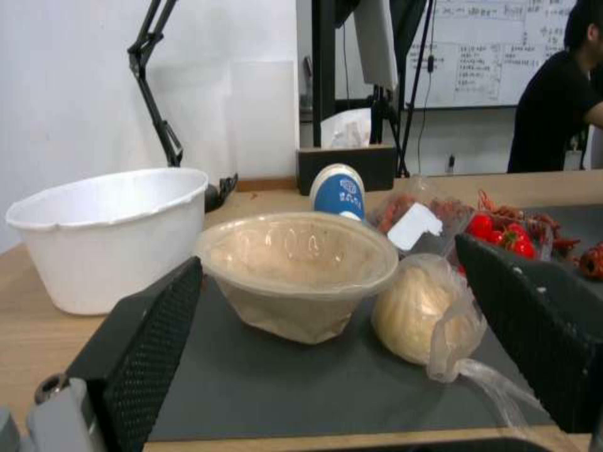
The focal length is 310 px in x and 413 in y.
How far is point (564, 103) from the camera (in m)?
1.542
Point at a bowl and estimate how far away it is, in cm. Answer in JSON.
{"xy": [295, 270], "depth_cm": 34.5}
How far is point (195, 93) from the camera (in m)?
0.754
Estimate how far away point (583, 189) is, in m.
0.648
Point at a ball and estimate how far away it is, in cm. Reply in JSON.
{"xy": [414, 314], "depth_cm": 25.1}
